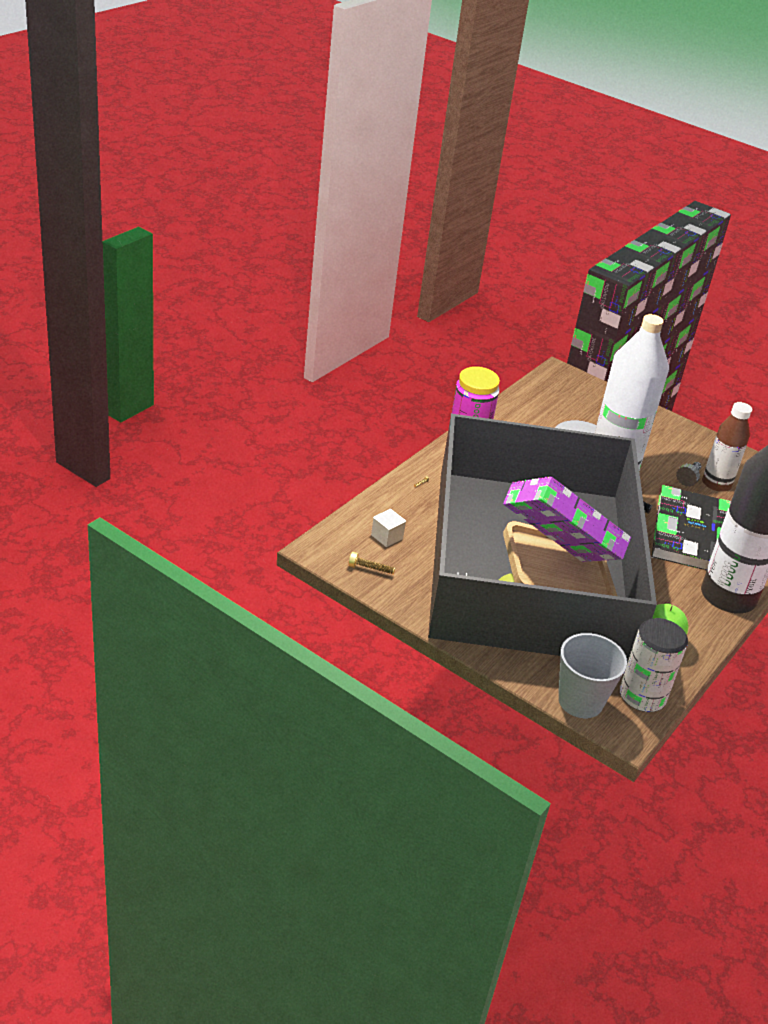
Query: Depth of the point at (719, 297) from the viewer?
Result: Estimated at 4.72 m.
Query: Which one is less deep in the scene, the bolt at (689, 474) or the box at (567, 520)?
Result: The box is closer.
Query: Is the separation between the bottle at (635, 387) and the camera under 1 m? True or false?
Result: False
